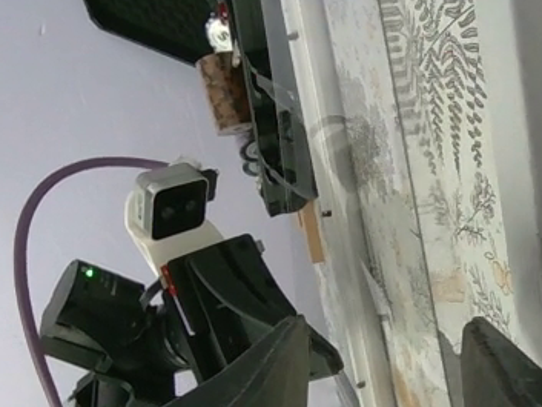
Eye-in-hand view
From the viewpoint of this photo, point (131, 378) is 51.3 centimeters away.
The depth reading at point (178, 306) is 44.7 centimeters.
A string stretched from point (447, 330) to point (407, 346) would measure 10.3 centimeters.
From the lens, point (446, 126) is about 24.9 centimeters away.
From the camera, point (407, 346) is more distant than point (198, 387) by 30.2 centimeters.
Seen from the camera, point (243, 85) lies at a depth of 61.9 centimeters.
